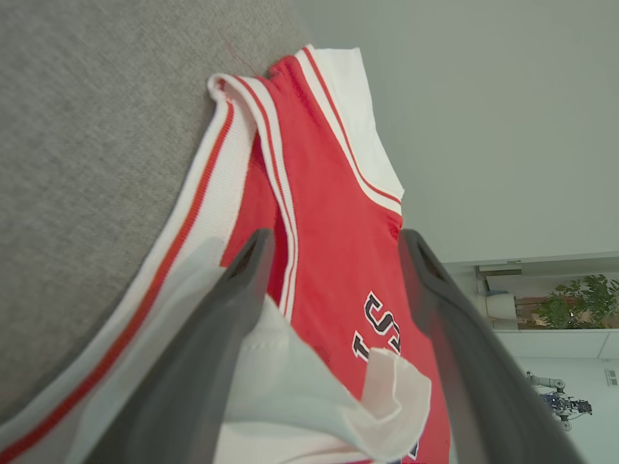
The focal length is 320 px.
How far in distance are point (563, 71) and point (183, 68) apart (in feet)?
1.83

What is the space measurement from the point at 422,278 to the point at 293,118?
10.7cm

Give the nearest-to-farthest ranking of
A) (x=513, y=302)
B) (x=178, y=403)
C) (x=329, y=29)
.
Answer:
(x=178, y=403) → (x=329, y=29) → (x=513, y=302)

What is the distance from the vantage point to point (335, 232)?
0.18 meters

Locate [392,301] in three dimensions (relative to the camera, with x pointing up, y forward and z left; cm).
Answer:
(-5.5, 24.9, -6.6)

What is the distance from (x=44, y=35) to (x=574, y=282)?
14.455ft

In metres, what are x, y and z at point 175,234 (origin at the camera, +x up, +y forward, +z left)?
(-0.001, 0.098, 0.041)

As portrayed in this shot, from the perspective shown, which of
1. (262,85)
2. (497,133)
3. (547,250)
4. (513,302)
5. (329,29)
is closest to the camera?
(262,85)

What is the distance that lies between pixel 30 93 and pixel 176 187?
4.2 centimetres

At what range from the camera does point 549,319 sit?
10.876ft

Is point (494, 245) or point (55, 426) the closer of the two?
point (55, 426)

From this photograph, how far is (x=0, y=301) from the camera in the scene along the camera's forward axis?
6.6 cm

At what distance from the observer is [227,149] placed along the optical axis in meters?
0.12

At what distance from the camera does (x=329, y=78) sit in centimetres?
18.2

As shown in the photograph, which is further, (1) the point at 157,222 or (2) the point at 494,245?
(2) the point at 494,245

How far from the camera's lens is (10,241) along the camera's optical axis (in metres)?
0.07

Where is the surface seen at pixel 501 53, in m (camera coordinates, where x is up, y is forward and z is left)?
(0.263, 0.434, -0.283)

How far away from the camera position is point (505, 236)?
29.17 inches

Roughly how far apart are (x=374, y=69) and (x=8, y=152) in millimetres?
529

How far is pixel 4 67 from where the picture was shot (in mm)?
69

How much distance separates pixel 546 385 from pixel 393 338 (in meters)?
3.03

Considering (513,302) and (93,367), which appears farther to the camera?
(513,302)

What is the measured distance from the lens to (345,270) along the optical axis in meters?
0.19
